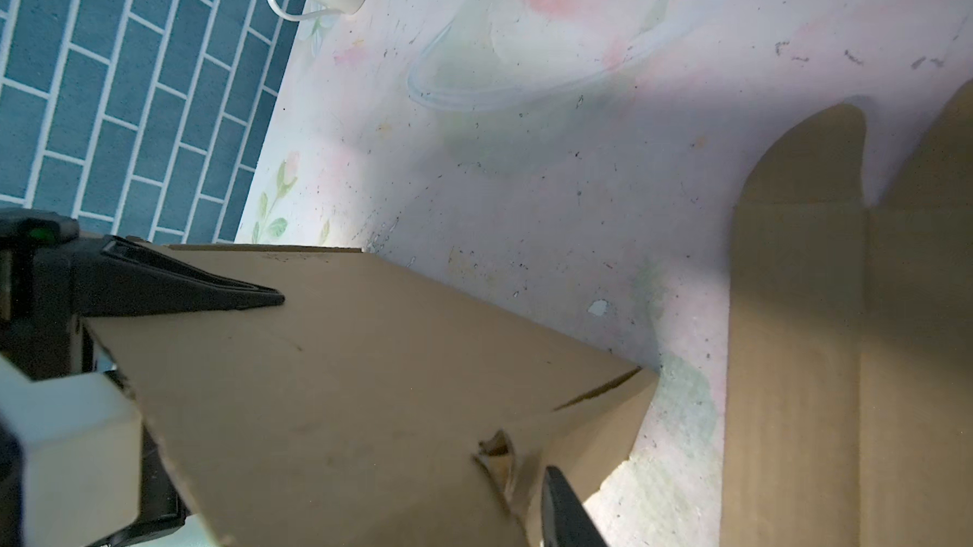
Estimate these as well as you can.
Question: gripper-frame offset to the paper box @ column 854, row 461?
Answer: 0.167 m right, then 0.050 m down, then 0.045 m forward

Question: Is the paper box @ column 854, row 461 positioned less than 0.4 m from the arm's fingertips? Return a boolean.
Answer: true

